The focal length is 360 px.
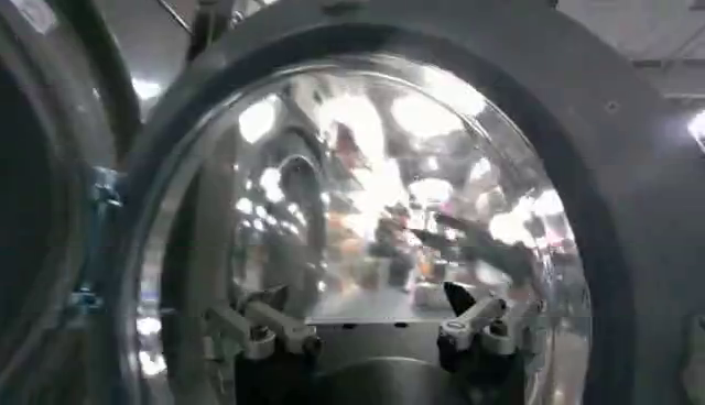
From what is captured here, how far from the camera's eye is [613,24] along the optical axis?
3.887m

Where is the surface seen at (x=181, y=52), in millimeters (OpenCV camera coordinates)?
(-231, -208, 484)

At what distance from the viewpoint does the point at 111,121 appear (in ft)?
1.341

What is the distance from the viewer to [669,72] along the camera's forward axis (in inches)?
229.41

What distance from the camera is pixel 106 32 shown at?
1.232ft

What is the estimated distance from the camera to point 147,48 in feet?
1.392

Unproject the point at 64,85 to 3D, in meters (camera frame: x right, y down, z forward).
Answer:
(-0.296, -0.125, 0.369)

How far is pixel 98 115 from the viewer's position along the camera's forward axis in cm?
39.8

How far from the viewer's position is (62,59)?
1.186 feet

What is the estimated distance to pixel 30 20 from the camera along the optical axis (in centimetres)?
33.6

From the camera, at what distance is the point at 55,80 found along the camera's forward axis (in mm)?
364
